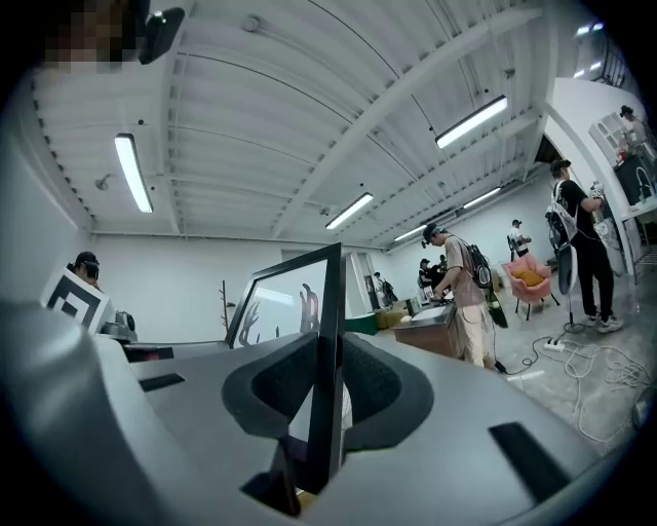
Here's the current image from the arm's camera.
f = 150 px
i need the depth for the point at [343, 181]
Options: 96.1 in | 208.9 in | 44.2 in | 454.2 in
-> 96.1 in
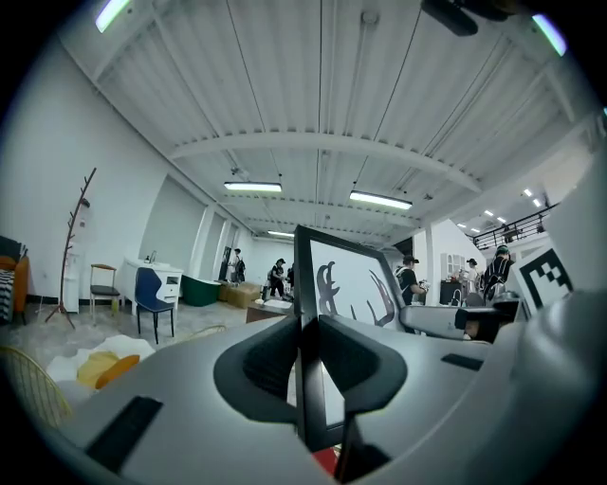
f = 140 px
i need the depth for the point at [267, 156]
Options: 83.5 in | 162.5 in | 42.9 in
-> 83.5 in
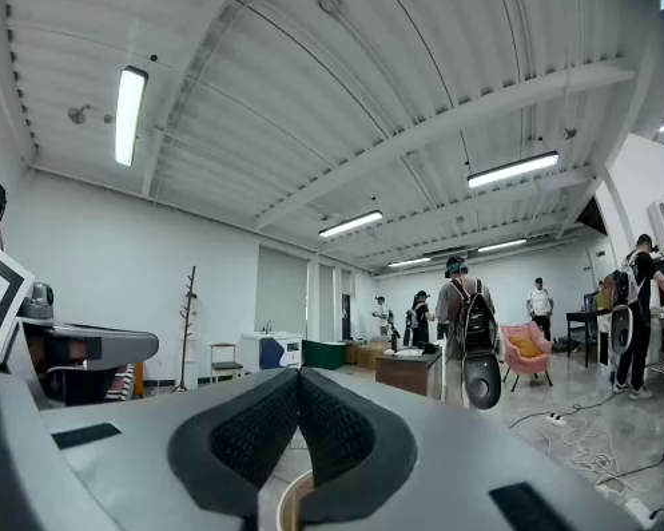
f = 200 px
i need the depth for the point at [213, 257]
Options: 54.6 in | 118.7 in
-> 118.7 in
